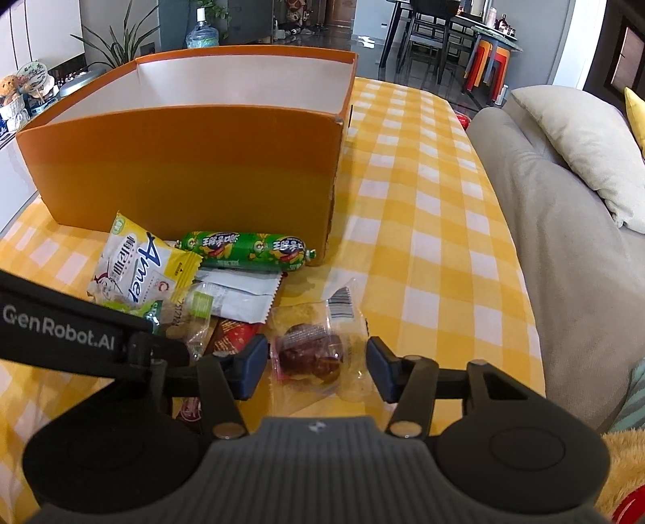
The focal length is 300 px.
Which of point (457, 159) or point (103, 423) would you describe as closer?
point (103, 423)

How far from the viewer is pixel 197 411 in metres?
0.133

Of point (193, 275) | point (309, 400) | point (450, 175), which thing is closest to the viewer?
point (309, 400)

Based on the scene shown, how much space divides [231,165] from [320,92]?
0.203 metres

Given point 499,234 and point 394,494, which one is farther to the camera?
point 499,234

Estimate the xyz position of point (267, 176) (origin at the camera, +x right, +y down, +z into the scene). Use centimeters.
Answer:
(-2.8, -5.2, 15.9)

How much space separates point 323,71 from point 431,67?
3.234 meters

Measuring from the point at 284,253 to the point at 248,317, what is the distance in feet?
0.139

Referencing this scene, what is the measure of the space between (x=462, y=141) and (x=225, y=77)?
0.344m

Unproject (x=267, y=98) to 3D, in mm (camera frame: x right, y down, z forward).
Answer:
(-60, -202, 308)

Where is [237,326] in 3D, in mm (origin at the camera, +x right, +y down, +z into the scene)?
(-46, 31, 165)

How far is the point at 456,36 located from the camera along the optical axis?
6.991ft

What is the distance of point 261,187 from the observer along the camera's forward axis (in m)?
0.165

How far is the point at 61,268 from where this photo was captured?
19.1 centimetres

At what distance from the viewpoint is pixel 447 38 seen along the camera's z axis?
1.869 meters

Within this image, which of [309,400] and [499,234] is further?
[499,234]

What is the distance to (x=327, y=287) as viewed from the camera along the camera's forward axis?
0.662ft

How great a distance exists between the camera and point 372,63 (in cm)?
234.7

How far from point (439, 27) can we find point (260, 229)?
3.055 m

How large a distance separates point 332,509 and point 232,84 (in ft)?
1.247

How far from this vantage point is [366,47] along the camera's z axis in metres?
2.954

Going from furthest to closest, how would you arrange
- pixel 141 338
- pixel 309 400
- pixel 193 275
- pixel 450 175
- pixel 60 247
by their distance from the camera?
pixel 450 175
pixel 60 247
pixel 193 275
pixel 309 400
pixel 141 338

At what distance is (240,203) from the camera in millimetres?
175
